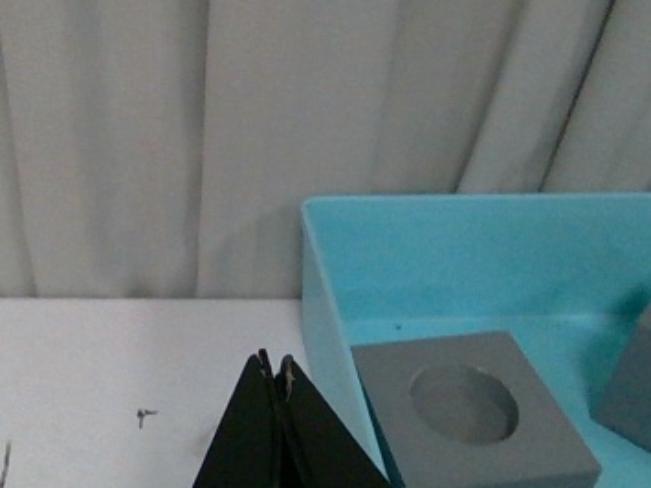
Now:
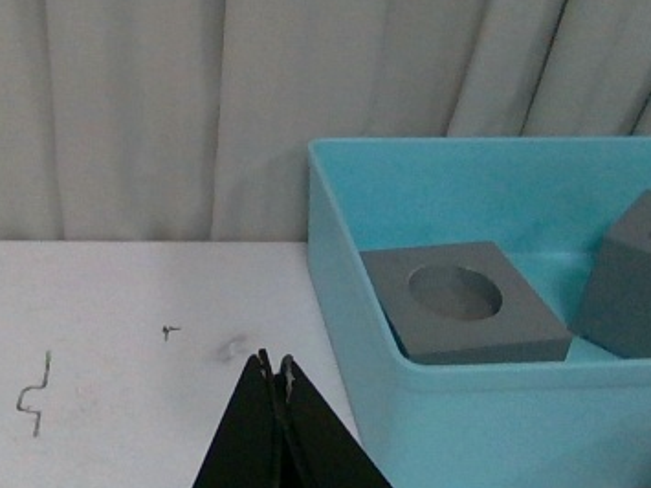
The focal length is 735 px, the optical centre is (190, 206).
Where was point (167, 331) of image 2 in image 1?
[142, 415]
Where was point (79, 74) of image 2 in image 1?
[41, 130]
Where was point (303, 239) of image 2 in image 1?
[297, 296]
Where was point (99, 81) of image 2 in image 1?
[64, 137]
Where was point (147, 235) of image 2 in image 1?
[125, 292]
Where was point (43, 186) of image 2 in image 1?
[8, 243]
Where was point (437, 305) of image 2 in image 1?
[442, 414]
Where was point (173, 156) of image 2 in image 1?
[150, 213]
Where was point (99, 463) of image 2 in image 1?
out of view
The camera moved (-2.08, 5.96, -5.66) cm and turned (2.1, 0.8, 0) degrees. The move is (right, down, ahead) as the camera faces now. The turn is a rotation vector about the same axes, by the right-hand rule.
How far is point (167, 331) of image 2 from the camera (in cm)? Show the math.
Match in image 1: (142, 415)
Lens distortion: small
With the camera's turn undone = (142, 415) rotated by (-2.1, -0.8, 0) degrees = (131, 445)
Parallax in y = 445 - 331 = 114 px
Pixels from centre = 445 - 206 = 239 px
Depth = (focal length × move down - pixels from centre × move ahead) / parallax = (735 × 5.96 - 239 × (-5.66)) / 114 = (4380.6 - (-1352.74)) / 114 = 5733.34 / 114 = 50.3 cm
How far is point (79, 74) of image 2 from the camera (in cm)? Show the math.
Match in image 1: (41, 130)
Lens distortion: small
With the camera's turn undone = (41, 130) rotated by (-2.1, -0.8, 0) degrees = (31, 157)
Parallax in y = 157 - 74 = 83 px
Pixels from centre = 157 - 206 = -49 px
Depth = (focal length × move down - pixels from centre × move ahead) / parallax = (735 × 5.96 - (-49) × (-5.66)) / 83 = (4380.6 - 277.34) / 83 = 4103.26 / 83 = 49.4 cm
